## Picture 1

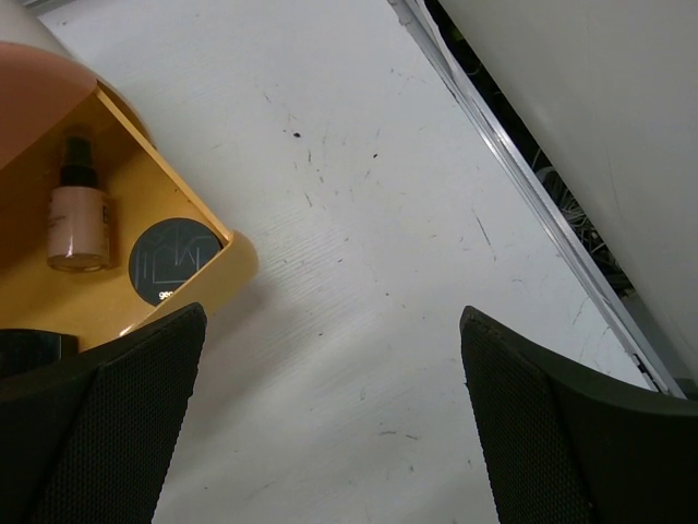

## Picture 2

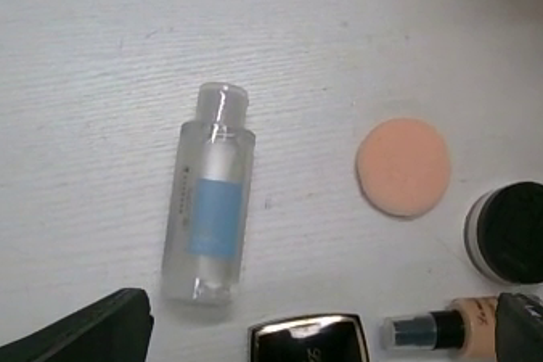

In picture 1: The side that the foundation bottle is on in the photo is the left.
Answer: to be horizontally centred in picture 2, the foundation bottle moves left.
